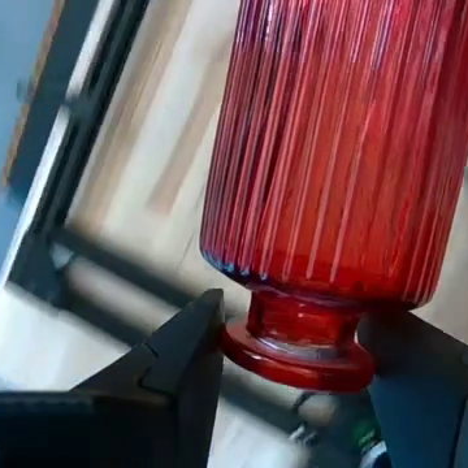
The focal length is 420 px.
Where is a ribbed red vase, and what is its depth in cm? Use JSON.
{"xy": [358, 73], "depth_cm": 7.7}
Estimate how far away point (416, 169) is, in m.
0.079
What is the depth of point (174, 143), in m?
0.377
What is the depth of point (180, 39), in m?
0.368
